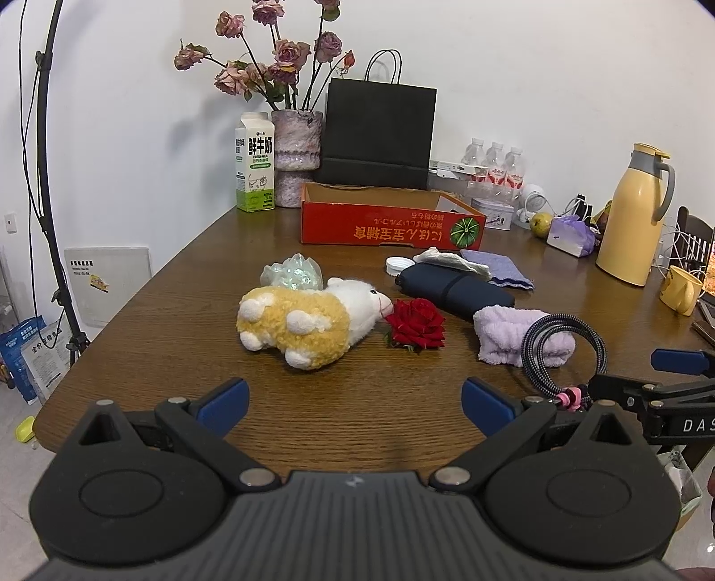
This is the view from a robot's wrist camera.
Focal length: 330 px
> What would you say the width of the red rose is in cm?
4.9
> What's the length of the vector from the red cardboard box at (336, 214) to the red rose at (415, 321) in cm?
27.8
